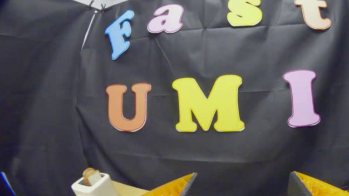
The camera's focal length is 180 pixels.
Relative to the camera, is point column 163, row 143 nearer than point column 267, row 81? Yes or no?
no
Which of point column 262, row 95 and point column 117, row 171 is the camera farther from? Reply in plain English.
Of the two, point column 262, row 95 and point column 117, row 171, the farther is point column 117, row 171.
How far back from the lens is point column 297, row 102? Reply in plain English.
Point column 297, row 102 appears at a camera distance of 66.7 centimeters.
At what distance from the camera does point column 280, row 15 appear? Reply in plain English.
Along the camera's viewing axis, point column 280, row 15 is 71.0 centimeters out.
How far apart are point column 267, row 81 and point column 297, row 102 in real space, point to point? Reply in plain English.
The vector from point column 267, row 81 to point column 297, row 102 has a length of 17.9 centimeters.
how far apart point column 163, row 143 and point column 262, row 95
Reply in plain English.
The distance separating point column 163, row 143 and point column 262, row 95 is roughly 56.7 centimeters.
